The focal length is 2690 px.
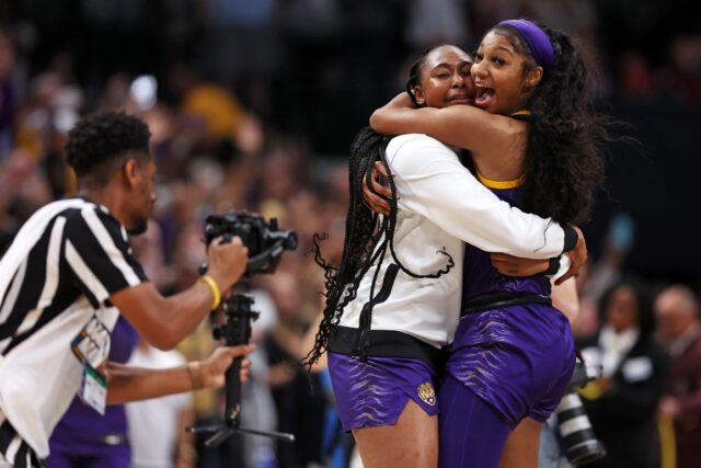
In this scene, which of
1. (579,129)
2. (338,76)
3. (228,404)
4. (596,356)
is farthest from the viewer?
(338,76)

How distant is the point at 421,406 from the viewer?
866 cm

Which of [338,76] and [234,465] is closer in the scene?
[234,465]

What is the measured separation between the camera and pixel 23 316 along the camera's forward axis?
32.9 feet

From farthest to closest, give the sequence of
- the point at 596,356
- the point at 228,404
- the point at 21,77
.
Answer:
1. the point at 21,77
2. the point at 596,356
3. the point at 228,404

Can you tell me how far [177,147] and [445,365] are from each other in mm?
14142

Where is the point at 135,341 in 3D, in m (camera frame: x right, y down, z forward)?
(-1.03, 0.51, 12.88)

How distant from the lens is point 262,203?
78.1 ft

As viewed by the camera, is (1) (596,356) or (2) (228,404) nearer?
(2) (228,404)

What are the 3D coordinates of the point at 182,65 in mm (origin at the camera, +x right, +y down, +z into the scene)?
(-1618, -1623, 25859)

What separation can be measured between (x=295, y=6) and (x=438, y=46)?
1760cm

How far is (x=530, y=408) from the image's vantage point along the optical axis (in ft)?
29.3

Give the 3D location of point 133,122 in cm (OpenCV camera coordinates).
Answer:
(-89, -46, 1095)

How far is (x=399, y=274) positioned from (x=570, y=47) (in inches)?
40.2

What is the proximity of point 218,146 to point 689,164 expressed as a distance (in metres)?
4.40

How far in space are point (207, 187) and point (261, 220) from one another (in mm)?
12051

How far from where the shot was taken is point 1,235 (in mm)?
13125

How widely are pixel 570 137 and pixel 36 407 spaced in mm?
2353

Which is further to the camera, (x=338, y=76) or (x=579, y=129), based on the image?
(x=338, y=76)

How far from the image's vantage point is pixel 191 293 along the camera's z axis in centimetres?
1049

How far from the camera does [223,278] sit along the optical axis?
34.8ft

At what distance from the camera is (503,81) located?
349 inches

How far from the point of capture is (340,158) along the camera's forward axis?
89.7 feet
